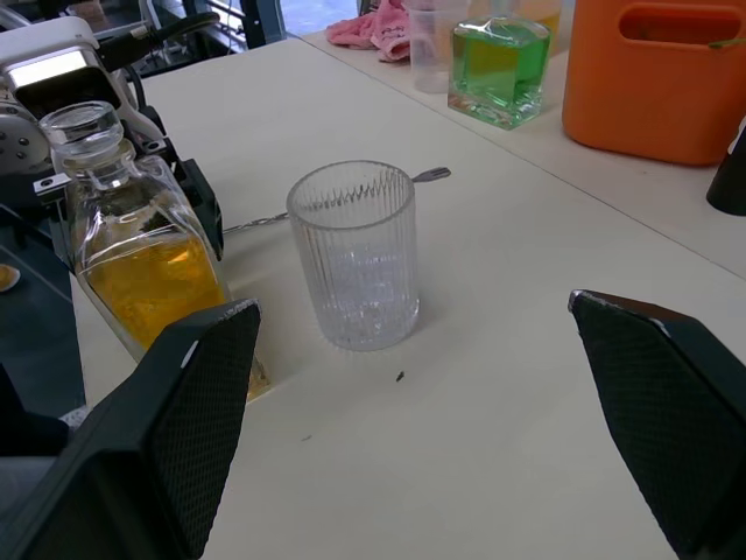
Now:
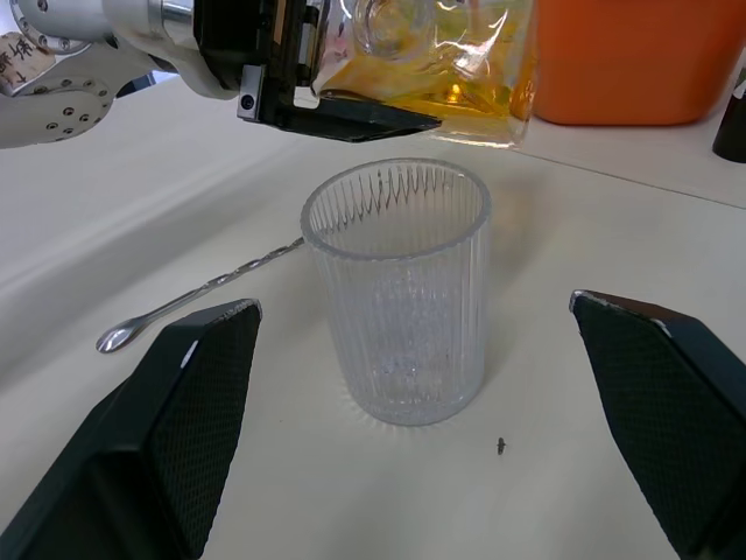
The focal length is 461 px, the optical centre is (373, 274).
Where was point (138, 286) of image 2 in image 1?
hidden
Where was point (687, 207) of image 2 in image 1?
[645, 240]
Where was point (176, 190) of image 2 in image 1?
[253, 145]
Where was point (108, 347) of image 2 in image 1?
hidden
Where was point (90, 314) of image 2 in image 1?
hidden
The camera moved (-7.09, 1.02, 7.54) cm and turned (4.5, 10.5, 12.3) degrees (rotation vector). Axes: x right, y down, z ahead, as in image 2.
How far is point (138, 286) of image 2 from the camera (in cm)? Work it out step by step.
In image 1: hidden, so can't triangulate
Depth by eye: about 29.4 cm
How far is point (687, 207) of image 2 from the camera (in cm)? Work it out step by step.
In image 1: (645, 240)
Lens distortion: small
Corrected for the turn = (645, 240) rotated by (-4.5, -10.5, -12.3) degrees = (532, 234)
Shift in x = 532 - 687 = -155 px
Pixels from centre = 532 - 373 = 159 px
Depth = (focal length * move right - pixels from centre * move ahead) / shift = (461 * (-7.09) - 159 * 7.54) / (-155) = (-3268.49 - 1198.86) / (-155) = -4467.35 / (-155) = 28.8 cm
